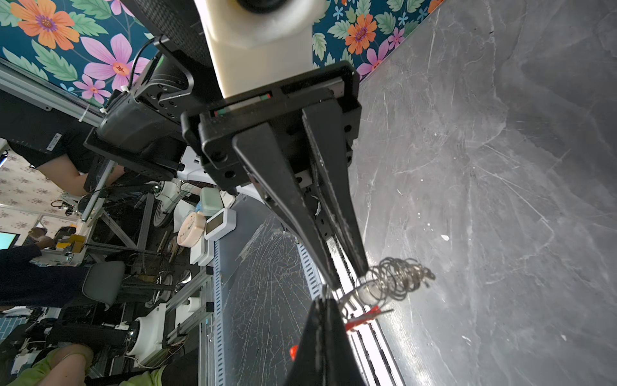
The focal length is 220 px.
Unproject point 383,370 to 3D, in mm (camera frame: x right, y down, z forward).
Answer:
(105, 305, 384)

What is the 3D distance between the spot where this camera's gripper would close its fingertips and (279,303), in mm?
531

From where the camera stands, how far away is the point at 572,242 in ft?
1.008

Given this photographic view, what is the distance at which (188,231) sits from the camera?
816 millimetres

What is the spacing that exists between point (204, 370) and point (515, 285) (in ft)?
2.638

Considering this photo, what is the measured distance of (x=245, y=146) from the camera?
0.349 ft

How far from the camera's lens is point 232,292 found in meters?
0.681

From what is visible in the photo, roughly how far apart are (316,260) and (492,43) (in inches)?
24.66

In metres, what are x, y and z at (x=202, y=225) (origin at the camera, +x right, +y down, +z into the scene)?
(-0.459, 0.140, 0.820)

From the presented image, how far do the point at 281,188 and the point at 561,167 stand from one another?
46.3 centimetres

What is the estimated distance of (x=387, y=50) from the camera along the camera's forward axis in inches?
27.90

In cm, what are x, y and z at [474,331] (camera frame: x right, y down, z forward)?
(23.3, 21.0, 33.5)

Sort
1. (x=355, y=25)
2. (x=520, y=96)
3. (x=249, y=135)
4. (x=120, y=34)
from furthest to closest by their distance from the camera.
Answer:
(x=355, y=25), (x=120, y=34), (x=520, y=96), (x=249, y=135)

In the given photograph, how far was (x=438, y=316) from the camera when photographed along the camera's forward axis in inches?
14.48

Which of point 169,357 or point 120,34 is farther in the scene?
point 169,357

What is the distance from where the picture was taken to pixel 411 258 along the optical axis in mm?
422

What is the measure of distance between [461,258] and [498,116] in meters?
0.267

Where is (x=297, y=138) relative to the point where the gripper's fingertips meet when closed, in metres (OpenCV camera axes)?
(-0.014, -0.077, 0.032)

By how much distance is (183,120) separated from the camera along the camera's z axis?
0.114 m

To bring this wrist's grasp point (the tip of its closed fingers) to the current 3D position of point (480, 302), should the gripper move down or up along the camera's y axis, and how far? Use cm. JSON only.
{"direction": "down", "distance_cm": 12.2}

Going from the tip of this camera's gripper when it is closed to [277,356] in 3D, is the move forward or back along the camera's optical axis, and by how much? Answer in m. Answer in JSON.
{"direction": "back", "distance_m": 0.033}

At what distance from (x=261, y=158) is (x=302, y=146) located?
0.107 ft

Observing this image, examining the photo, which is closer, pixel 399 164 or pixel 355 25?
pixel 399 164

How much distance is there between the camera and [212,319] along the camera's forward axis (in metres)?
0.692

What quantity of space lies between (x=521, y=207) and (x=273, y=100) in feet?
1.405

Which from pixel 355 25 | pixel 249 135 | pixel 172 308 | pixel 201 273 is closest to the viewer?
pixel 249 135

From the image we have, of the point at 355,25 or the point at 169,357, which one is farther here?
the point at 169,357
